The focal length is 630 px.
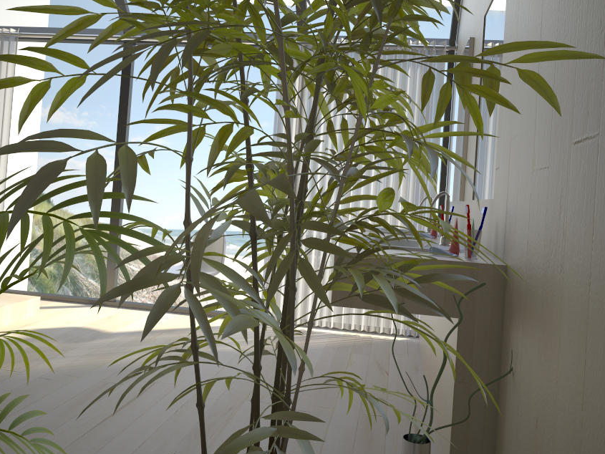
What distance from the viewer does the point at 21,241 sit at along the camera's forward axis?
867mm

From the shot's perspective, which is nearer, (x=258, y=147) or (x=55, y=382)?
(x=55, y=382)

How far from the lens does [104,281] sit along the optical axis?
895 mm

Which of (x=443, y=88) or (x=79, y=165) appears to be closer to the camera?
(x=443, y=88)

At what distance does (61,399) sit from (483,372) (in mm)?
1802

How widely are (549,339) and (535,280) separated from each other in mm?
206

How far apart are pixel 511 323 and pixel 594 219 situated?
0.77 metres

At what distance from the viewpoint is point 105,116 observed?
14.3 meters

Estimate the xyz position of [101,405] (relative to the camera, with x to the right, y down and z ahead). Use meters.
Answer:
(-0.85, 0.75, 2.73)

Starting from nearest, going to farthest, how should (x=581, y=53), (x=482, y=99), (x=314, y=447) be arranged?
(x=581, y=53), (x=314, y=447), (x=482, y=99)

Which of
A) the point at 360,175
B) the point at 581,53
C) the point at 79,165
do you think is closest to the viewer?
the point at 581,53

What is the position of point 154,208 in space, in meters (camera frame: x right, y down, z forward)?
(-3.48, -0.45, 14.82)

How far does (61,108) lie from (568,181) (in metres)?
14.0

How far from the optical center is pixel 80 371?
319 cm

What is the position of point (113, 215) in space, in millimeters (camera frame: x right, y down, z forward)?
(-292, -17, 976)

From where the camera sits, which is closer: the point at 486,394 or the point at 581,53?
the point at 581,53

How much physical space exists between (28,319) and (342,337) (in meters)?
2.11

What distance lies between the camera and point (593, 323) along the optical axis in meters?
1.11

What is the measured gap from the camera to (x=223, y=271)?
80 centimetres

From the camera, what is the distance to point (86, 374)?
3.15m

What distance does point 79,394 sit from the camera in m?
2.85

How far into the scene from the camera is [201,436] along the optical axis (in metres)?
0.97

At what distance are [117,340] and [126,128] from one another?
1772 millimetres
